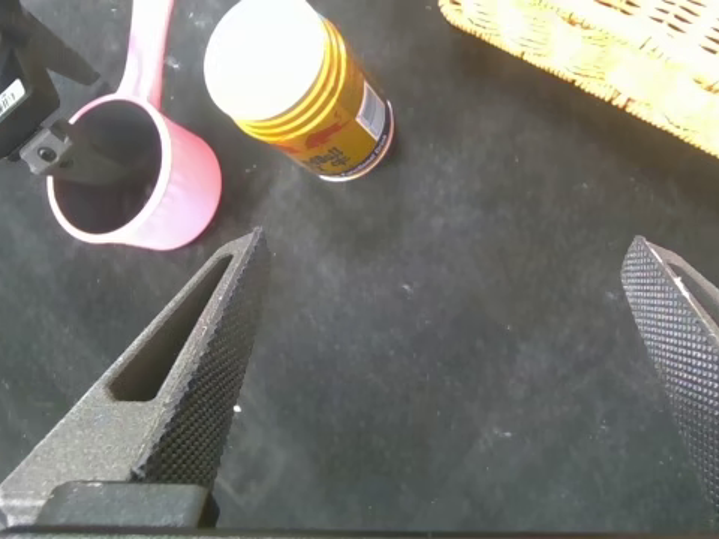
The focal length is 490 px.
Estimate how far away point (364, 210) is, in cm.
28.8
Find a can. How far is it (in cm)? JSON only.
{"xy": [291, 89], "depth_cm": 20.7}
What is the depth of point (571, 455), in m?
0.244
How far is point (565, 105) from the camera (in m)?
0.259
